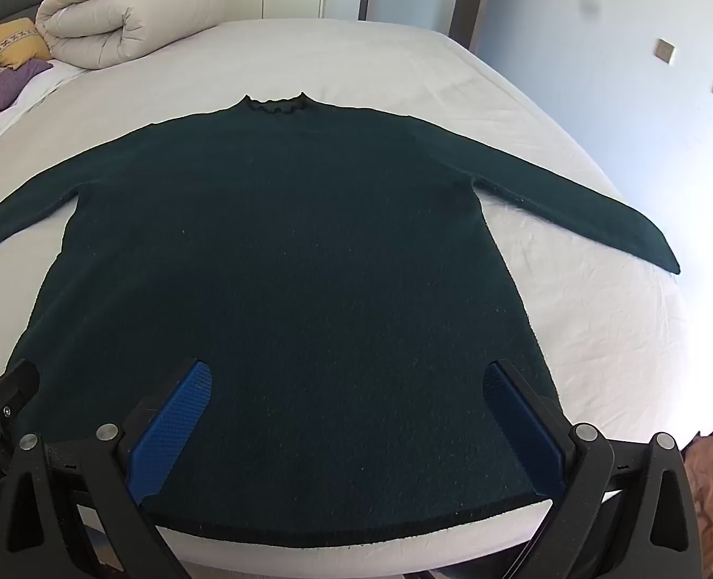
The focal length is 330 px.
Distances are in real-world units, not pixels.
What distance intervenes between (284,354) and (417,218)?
0.797 feet

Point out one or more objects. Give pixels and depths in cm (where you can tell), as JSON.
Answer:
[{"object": "dark green long-sleeved sweater", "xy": [293, 264]}, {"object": "rolled beige duvet", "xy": [127, 14]}, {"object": "white bed", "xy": [596, 350], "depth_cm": 33.8}]

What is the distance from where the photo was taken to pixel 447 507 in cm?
21.5

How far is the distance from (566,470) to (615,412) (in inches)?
13.67

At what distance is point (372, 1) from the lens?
2499 millimetres

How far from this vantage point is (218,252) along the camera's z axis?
348mm

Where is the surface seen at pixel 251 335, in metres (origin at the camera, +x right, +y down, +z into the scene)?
(-0.097, 0.043, 0.297)

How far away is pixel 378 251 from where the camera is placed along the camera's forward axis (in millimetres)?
377

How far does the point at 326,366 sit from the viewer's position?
287mm

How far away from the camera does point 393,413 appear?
0.874 feet

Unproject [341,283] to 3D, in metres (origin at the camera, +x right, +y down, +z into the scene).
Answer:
(-0.016, -0.006, 0.343)

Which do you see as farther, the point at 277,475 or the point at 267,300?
the point at 267,300

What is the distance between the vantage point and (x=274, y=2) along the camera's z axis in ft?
6.36

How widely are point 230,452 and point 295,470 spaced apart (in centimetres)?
5.4

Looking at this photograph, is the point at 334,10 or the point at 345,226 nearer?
the point at 345,226

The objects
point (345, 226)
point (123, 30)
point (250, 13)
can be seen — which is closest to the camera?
point (345, 226)

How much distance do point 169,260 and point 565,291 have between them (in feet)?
1.66

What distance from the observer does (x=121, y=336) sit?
269 millimetres
